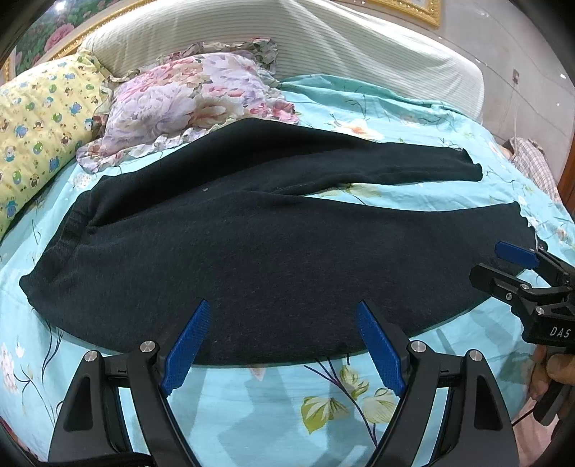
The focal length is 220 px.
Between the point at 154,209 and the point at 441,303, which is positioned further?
the point at 154,209

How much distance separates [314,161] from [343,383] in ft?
0.856

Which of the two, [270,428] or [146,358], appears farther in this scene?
[270,428]

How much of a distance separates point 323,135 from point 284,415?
34.0 cm

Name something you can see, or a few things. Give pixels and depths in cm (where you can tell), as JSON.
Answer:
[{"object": "turquoise floral bedsheet", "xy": [273, 406], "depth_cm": 11.0}, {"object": "floral pillow", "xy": [187, 97], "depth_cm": 32.9}, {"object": "yellow cartoon pillow", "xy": [40, 122]}]

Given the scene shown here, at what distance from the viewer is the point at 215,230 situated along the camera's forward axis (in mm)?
196

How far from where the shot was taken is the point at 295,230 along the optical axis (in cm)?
19.8

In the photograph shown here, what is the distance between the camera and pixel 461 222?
0.207 metres

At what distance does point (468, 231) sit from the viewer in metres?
0.197

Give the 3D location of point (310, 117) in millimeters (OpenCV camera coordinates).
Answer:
(59, -262, 414)

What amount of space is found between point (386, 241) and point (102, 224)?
1.046 ft

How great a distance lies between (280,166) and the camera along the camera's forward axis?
0.274 metres

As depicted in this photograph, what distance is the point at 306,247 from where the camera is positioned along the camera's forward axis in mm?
187

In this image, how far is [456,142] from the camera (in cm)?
38.3

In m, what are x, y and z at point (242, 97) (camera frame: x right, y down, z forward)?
(-0.077, -0.281, 0.360)

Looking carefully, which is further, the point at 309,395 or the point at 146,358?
the point at 309,395

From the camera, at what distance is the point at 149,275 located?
0.532ft

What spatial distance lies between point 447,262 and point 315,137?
244 mm
